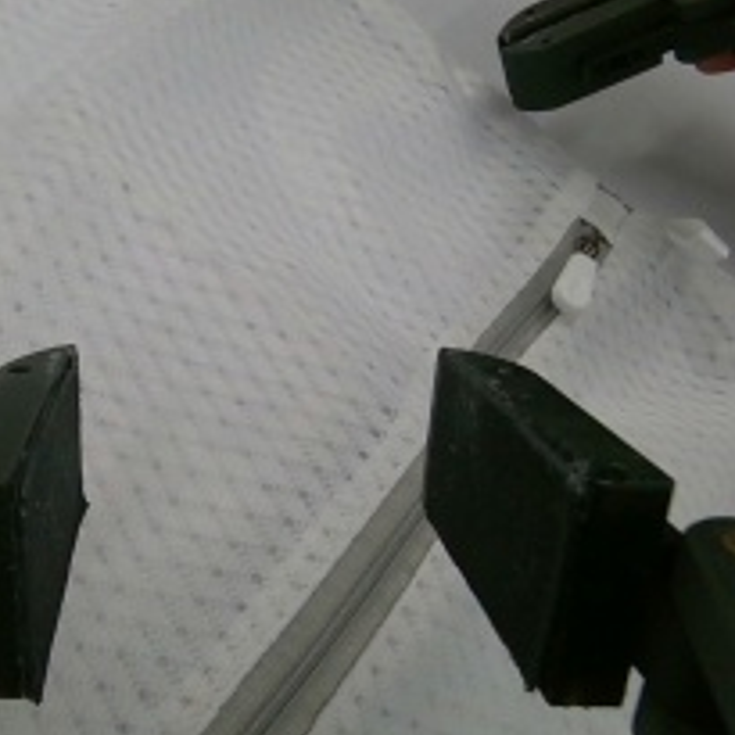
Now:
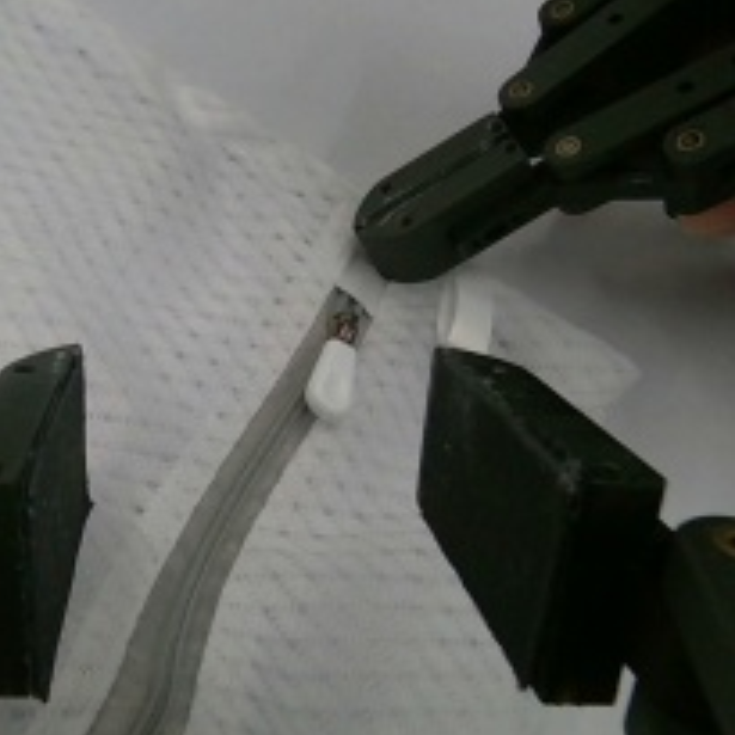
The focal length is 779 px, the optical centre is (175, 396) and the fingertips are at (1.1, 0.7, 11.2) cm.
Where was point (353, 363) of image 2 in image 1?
[594, 275]
